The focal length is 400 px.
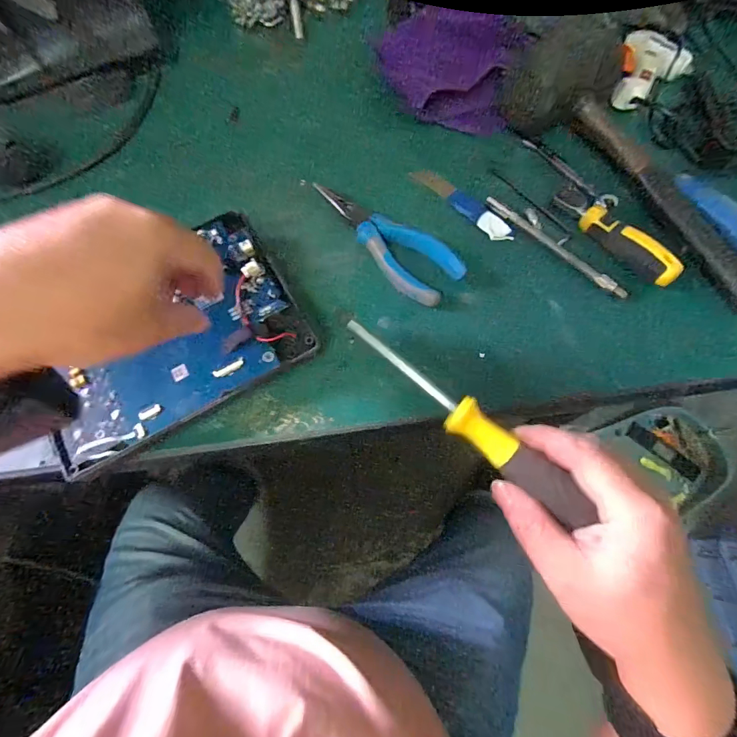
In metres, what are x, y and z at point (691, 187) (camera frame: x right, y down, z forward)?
(0.280, -0.156, 0.345)

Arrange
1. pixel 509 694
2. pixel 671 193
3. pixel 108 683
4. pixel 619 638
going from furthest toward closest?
1. pixel 509 694
2. pixel 671 193
3. pixel 108 683
4. pixel 619 638

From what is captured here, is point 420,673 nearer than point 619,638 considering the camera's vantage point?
No

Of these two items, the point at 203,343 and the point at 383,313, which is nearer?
the point at 203,343

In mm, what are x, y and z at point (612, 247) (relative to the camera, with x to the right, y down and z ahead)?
(202, -100, 331)

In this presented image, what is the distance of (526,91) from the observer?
14.56 inches

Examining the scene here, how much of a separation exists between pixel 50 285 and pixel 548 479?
0.820 ft

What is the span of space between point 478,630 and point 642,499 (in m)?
0.365

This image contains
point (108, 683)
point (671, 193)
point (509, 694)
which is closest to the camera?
point (108, 683)

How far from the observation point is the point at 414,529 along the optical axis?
524 mm

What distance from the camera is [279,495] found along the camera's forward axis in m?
0.548

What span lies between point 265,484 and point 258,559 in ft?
0.312

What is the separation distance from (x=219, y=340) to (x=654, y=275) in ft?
1.115

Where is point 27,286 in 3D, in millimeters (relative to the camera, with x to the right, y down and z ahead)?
(-127, -31, 149)

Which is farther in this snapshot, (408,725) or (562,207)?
(562,207)

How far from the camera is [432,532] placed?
51.8cm

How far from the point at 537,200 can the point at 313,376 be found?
0.840ft

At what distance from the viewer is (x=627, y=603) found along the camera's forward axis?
18.7 cm

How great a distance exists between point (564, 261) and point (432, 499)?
0.335 meters

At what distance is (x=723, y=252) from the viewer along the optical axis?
315 millimetres

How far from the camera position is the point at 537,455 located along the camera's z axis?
22.3 centimetres

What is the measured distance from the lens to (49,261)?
152 millimetres

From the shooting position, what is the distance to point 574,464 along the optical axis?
0.208 m
